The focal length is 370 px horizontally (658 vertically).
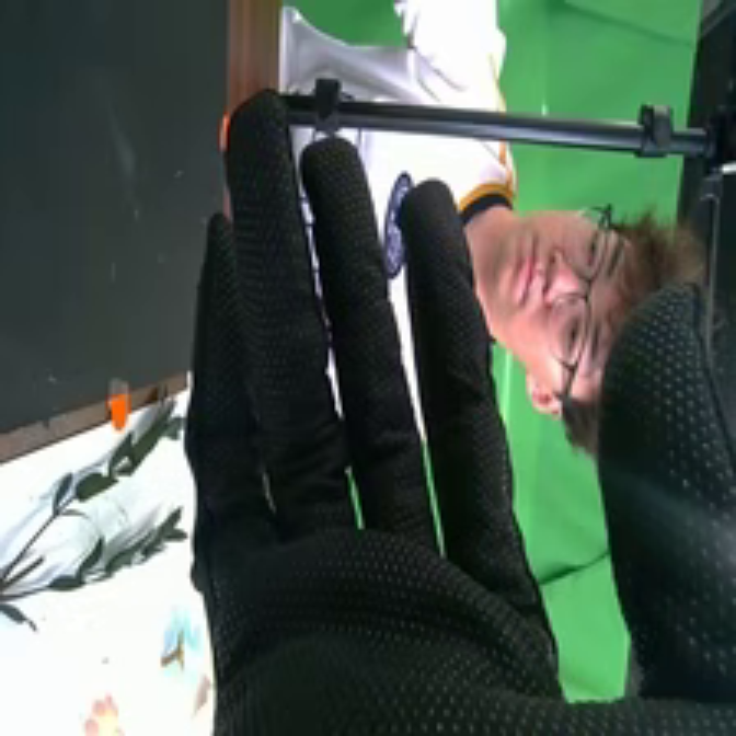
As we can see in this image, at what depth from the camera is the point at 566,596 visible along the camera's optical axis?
114.7 cm

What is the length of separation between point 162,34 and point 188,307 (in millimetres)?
101

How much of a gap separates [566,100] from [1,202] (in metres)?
1.025

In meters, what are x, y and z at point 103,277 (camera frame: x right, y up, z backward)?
(-0.143, 0.026, -0.196)

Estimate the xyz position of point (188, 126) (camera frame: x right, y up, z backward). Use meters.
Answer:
(-0.129, 0.095, -0.260)

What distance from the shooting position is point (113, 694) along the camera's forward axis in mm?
217

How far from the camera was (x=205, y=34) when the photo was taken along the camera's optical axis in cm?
27.4

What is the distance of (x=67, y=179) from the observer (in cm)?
17.5

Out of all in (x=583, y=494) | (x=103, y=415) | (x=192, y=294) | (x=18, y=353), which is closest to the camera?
(x=18, y=353)

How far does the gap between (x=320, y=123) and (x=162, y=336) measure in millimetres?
251

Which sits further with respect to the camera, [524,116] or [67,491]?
[524,116]

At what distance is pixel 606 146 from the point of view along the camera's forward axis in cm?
39.9

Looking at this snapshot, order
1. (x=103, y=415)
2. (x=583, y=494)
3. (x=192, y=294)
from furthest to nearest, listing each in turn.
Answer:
(x=583, y=494)
(x=192, y=294)
(x=103, y=415)

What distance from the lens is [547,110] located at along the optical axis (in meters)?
0.905

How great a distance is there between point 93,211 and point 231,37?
166 millimetres

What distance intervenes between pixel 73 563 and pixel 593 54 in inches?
42.60

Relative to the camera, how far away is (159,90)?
0.757ft

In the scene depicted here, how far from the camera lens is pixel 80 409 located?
18.7cm

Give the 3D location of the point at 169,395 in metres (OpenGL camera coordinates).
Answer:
(-0.139, -0.012, -0.253)

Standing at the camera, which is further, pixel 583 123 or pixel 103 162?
pixel 583 123

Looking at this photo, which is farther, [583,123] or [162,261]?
[583,123]

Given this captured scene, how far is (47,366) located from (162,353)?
0.075m

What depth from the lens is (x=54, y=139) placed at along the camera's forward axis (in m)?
0.168
